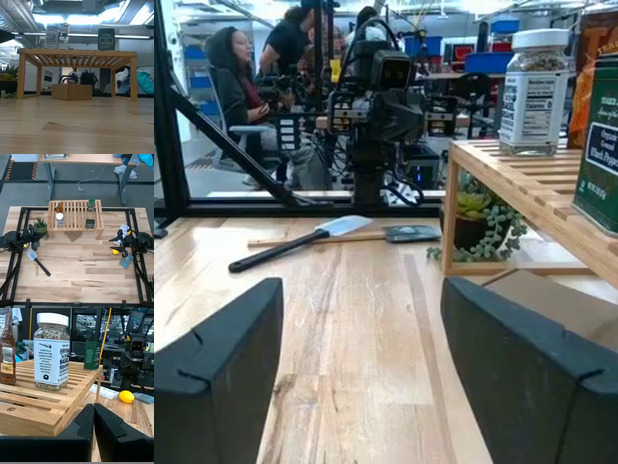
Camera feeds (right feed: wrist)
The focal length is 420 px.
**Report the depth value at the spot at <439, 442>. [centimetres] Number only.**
30.1

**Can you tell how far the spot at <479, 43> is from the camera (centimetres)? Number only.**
446.3

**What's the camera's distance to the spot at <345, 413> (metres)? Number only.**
0.320

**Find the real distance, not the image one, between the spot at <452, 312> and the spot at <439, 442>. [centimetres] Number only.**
23.7

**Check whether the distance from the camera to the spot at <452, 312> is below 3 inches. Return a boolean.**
False

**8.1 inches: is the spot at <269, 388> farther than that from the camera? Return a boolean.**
False

